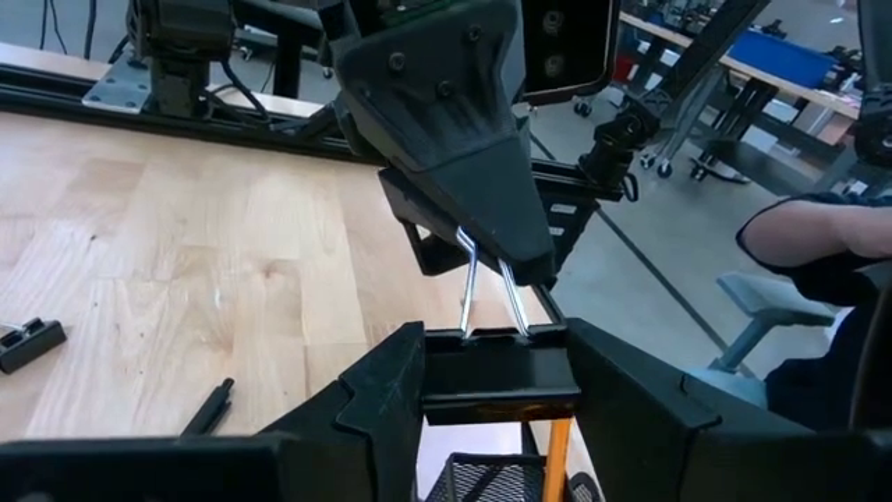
Query: How much should the hand move up or down, in its own frame, to line up with the black pen?
(A) down by 4.7 inches (B) up by 4.7 inches
Result: A
Query: How far does the black binder clip near (32, 336) sit from the gripper fingertips?
(A) 11.4 inches (B) 22.2 inches (C) 83.2 inches (D) 43.0 inches
Result: A
Query: remaining TCP advance to the black pen?
(A) 1.2 inches (B) 4.2 inches (C) 2.8 inches (D) 1.8 inches
Result: B
